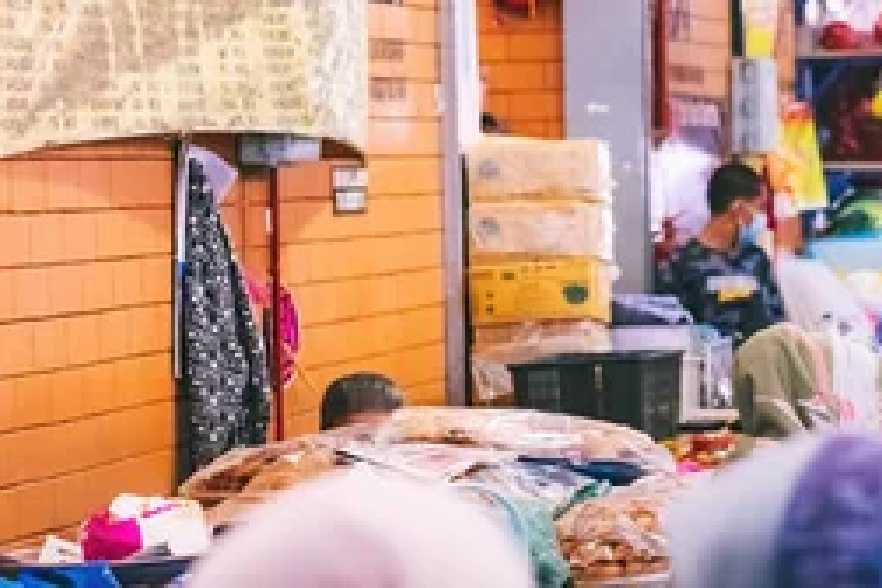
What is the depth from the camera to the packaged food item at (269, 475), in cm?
793.8
